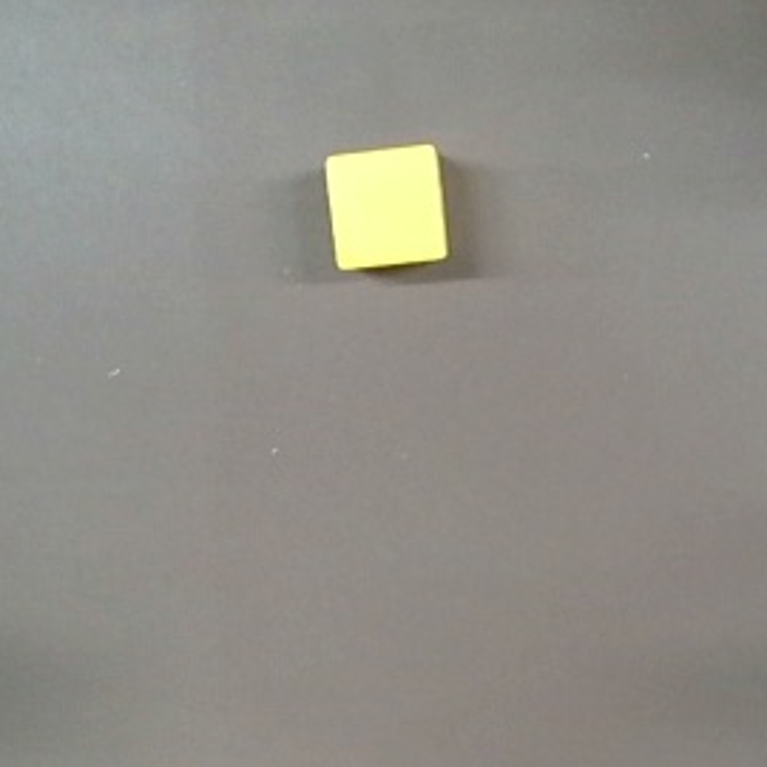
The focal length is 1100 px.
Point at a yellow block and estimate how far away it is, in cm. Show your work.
Position in the image: (387, 220)
Endpoints: (330, 214), (443, 201)
Apparent size = sqrt((443 - 330)^2 + (214 - 201)^2) = 114 px
Actual size: about 5.1 cm
Distance = focal length * actual size / apparent size = 1100 * 5.1 / 114 = 49.2 cm
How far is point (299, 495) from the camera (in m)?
0.574
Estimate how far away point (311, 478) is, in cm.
57.2
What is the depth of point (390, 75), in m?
0.520
